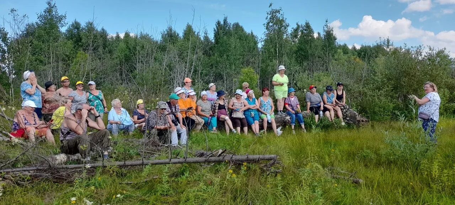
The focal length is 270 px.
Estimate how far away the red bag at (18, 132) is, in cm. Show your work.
Opposite edges: (10, 134), (24, 129)
Actual span ≈ 27.9 cm
Apparent span = sqrt((24 - 10)^2 + (134 - 129)^2) = 15 px
Depth = focal length * actual span / apparent span = 270 * 27.9 / 15 = 502.2 cm
